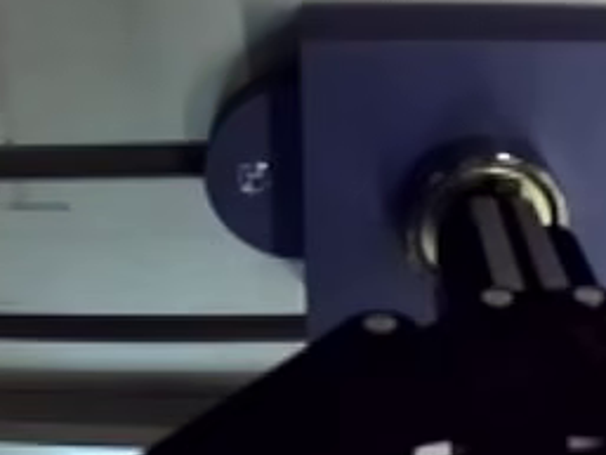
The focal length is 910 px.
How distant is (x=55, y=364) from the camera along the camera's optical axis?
24.6 centimetres

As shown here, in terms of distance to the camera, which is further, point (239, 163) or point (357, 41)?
point (239, 163)

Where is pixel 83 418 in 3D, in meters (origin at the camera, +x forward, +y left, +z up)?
(0.247, 0.062, -0.054)

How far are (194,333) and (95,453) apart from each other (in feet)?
0.151

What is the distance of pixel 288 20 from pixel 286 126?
23mm

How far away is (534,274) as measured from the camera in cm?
14.7

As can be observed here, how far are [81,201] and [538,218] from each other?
4.38 inches

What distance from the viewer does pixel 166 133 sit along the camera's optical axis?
0.684 ft

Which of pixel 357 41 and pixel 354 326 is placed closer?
pixel 354 326

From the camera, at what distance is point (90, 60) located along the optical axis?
19.9 cm

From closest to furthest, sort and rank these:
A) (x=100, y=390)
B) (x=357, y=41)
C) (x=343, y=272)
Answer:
(x=357, y=41) < (x=343, y=272) < (x=100, y=390)

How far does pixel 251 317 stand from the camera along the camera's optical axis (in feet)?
0.798

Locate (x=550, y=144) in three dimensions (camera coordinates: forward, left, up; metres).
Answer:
(0.183, -0.051, 0.017)

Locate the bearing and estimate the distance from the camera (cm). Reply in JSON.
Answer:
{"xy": [489, 166], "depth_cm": 17.9}

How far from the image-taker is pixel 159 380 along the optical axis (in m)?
0.248

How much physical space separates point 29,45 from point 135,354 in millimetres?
90

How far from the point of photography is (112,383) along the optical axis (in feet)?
0.818

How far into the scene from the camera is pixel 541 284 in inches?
5.68

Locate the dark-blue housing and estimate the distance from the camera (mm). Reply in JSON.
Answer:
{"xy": [387, 88], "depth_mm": 177}
